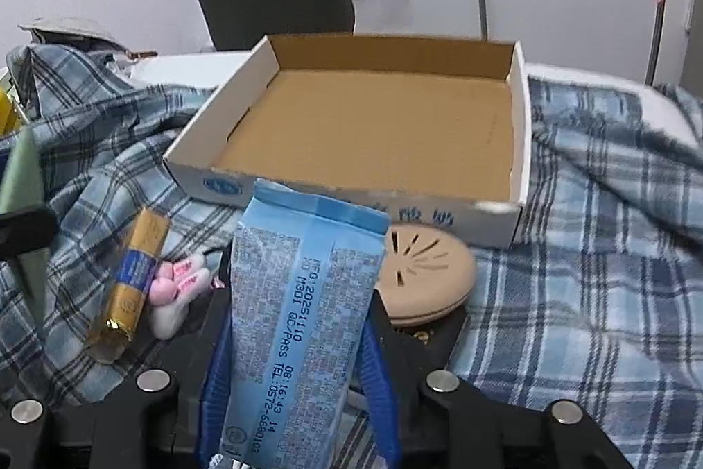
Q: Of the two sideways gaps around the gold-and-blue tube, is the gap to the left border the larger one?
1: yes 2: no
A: 2: no
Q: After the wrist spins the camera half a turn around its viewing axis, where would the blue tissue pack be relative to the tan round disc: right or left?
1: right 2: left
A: 1: right
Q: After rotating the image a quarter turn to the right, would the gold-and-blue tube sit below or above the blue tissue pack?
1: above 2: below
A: 1: above
